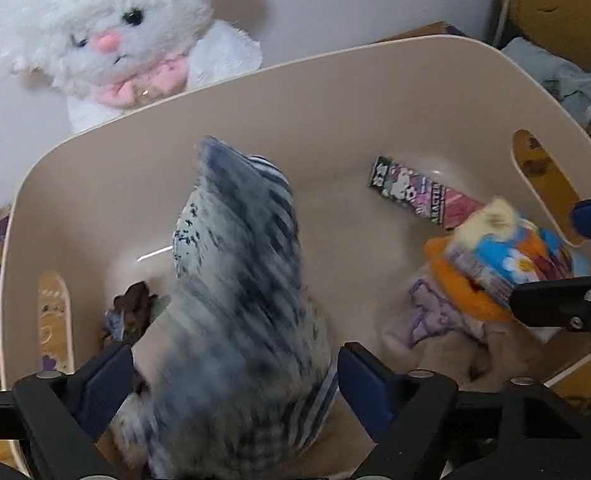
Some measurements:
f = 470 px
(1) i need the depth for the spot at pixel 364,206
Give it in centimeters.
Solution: Approximately 33.7 cm.
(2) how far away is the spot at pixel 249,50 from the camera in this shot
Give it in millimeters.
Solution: Close to 279 mm.
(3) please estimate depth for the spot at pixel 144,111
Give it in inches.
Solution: Estimated at 9.7 in.
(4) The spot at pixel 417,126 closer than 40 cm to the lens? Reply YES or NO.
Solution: YES
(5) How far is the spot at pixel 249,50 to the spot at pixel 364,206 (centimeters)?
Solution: About 13.6 cm.
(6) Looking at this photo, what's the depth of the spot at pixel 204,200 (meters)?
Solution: 0.137 m or so.
